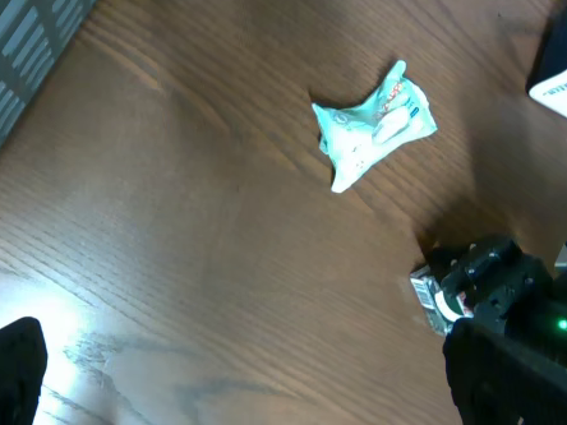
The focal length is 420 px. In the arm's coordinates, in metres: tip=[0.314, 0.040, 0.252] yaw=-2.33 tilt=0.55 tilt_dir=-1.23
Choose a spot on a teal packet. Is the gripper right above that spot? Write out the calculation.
Teal packet: pixel (364, 130)
Where the gripper would land: (157, 245)
Gap right in the image ≈ 0.167 m
Gap up in the image ≈ 0.097 m
Image right, in the arm's axes = (cos(yaw), sin(yaw)) = (cos(-2.33), sin(-2.33)) = (-0.688, -0.725)
Image up, in the arm's axes = (-sin(yaw), cos(yaw)) = (0.725, -0.688)
Move = gap right * image right + gap up * image up = 0.167 * (-0.688, -0.725) + 0.097 * (0.725, -0.688) = (-0.045, -0.188) m
Goal = tip + move = (0.314, 0.040) + (-0.045, -0.188) = (0.269, -0.148) m
Length of the move = sqrt((-0.045)^2 + (-0.188)^2) = 0.193 m
Lined up (within 0.02 m)? 0.193 >= 0.02, so no
